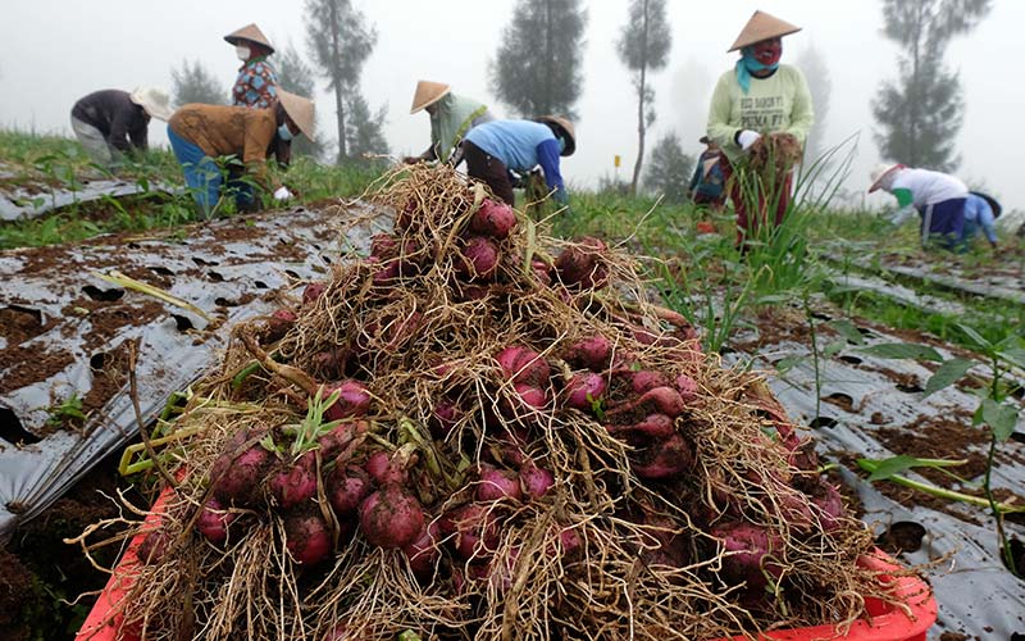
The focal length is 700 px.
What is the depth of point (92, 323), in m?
2.05
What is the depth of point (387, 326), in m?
1.49
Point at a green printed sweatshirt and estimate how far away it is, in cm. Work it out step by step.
Pixel: (760, 108)
Edges: (709, 119), (810, 95)
Size in the image = sqrt((810 - 709)**2 + (119 - 95)**2) = 104 px
Real size ~ 61.2 cm
Depth = focal length * real size / size in the image = 700 * 61.2 / 104 = 411.9 cm
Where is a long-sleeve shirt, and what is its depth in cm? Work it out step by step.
Pixel: (231, 133)
Edges: (174, 113), (279, 158)
Size in the image = sqrt((279 - 174)**2 + (158 - 113)**2) = 114 px
Real size ~ 76.0 cm
Depth = focal length * real size / size in the image = 700 * 76.0 / 114 = 466.7 cm
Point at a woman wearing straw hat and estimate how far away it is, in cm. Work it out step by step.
Pixel: (759, 117)
Edges: (743, 245), (764, 14)
Size in the image = sqrt((764 - 743)**2 + (245 - 14)**2) = 232 px
Real size ~ 135.5 cm
Depth = focal length * real size / size in the image = 700 * 135.5 / 232 = 408.8 cm
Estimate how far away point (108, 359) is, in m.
1.96
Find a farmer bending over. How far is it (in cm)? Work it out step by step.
Pixel: (238, 142)
Edges: (182, 167), (313, 119)
Size in the image = sqrt((313 - 182)**2 + (167 - 119)**2) = 140 px
Real size ~ 92.6 cm
Depth = focal length * real size / size in the image = 700 * 92.6 / 140 = 463.0 cm
